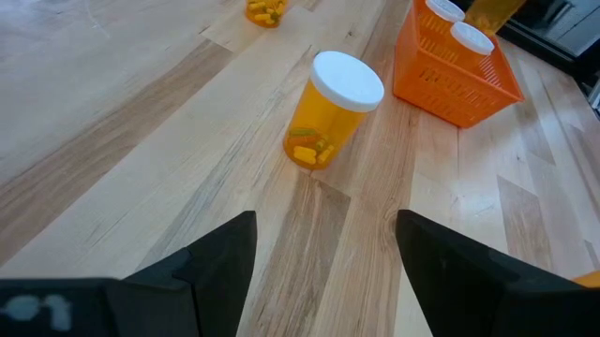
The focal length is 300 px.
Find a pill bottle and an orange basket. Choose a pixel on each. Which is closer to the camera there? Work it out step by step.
Pill bottle: at (342, 94), depth ≈ 16.1 cm
Orange basket: at (463, 95), depth ≈ 28.1 cm
Depths: 16.1 < 28.1
Answer: pill bottle
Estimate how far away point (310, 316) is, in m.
0.153
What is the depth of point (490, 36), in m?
0.326
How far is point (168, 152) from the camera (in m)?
0.181
